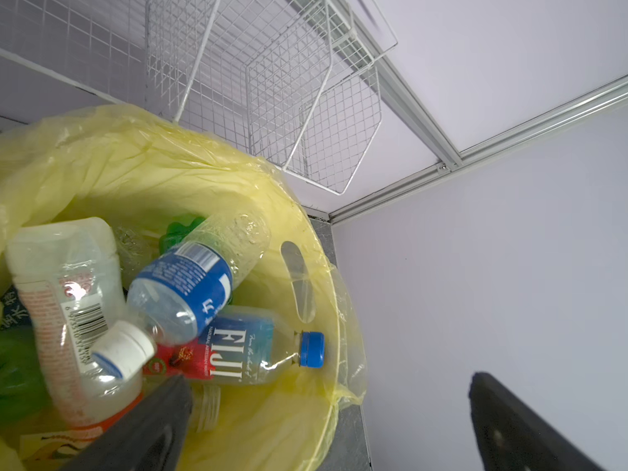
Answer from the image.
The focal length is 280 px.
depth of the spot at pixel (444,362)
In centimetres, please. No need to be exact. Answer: 65 centimetres
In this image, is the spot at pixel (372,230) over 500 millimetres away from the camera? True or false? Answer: true
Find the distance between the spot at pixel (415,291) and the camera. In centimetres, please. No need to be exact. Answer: 71 centimetres
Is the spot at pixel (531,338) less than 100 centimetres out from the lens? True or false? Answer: true
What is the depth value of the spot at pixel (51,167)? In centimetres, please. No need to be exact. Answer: 15 centimetres
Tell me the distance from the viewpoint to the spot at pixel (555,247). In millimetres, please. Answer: 546 millimetres
